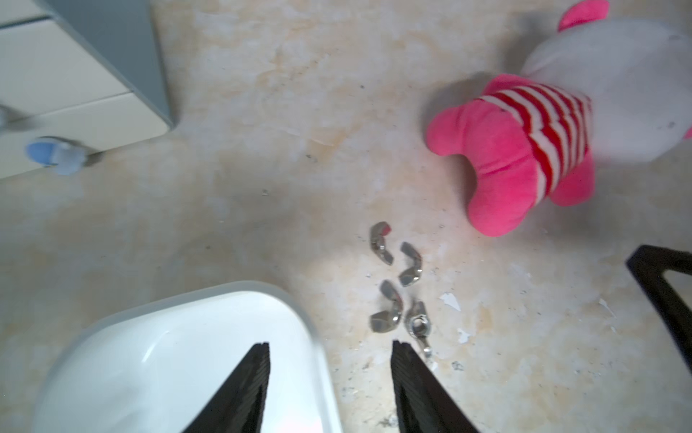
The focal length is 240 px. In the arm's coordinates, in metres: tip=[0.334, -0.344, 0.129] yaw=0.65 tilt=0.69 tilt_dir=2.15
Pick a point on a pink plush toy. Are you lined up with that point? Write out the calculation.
Pink plush toy: at (599, 101)
Spot straight below the gripper: (330, 310)
Offset right in the image ≈ 0.190 m
Offset up in the image ≈ 0.141 m
Image right, in the arm's axes = (cos(yaw), sin(yaw)) = (cos(0.65), sin(0.65)) = (0.796, 0.605)
Image up, in the arm's axes = (-sin(yaw), cos(yaw)) = (-0.605, 0.796)
Move = offset right × image right + offset up × image up = 0.190 × (0.796, 0.605) + 0.141 × (-0.605, 0.796) = (0.066, 0.227) m
Goal = tip + move = (0.334, -0.344) + (0.066, 0.227) = (0.400, -0.117) m
Length of the move = √(0.066² + 0.227²) = 0.236 m
Lined up (within 0.02 m)? 0.236 ≥ 0.02, so no
